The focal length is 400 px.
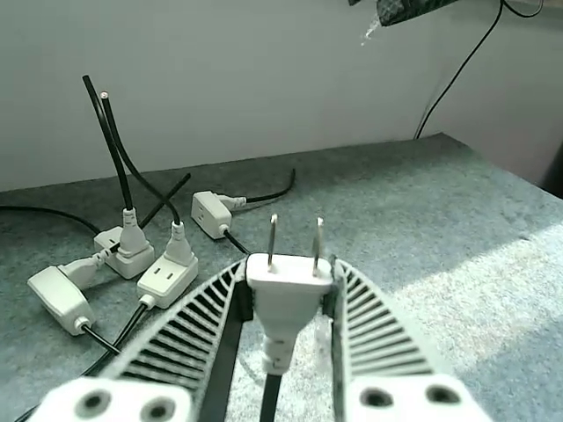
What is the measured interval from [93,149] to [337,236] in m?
0.275

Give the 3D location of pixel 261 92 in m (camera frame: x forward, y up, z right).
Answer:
(0.494, 0.149, -0.025)

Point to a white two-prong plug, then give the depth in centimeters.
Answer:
(289, 294), 11.4 centimeters

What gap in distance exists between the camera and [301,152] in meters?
0.571

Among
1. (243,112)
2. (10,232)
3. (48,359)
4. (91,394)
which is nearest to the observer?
(91,394)

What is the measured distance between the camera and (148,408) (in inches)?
2.66

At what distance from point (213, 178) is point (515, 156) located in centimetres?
75.7

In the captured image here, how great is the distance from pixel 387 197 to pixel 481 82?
0.354 m

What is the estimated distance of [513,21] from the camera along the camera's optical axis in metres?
0.635

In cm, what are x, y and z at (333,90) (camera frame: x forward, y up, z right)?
(54.8, 16.9, 7.2)

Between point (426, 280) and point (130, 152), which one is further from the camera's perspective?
point (130, 152)

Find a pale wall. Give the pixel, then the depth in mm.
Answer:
[264,70], 478 mm

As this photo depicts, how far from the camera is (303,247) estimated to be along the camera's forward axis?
15.27 inches

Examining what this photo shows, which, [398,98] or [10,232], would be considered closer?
[10,232]

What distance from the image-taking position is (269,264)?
116 millimetres

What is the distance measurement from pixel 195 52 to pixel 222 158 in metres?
0.138

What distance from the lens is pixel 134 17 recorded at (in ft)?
1.231

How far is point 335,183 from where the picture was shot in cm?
51.0

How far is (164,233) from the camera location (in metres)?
0.377
